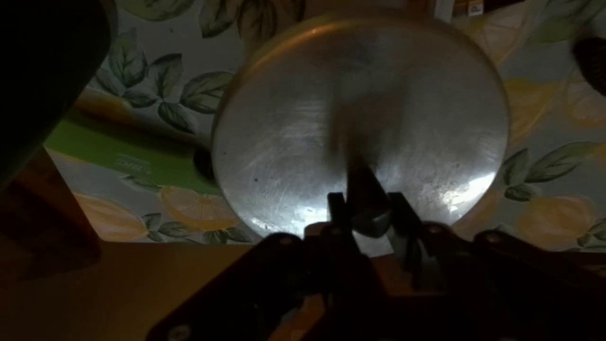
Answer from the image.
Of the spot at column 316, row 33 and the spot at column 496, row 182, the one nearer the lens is the spot at column 316, row 33.
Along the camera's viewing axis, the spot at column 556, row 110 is 25.6 centimetres out.
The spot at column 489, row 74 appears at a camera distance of 15.0 centimetres.
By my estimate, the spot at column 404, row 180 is 18.1 centimetres from the camera.
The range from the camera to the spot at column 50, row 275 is 94.7 centimetres.
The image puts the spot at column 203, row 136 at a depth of 27.2 centimetres.
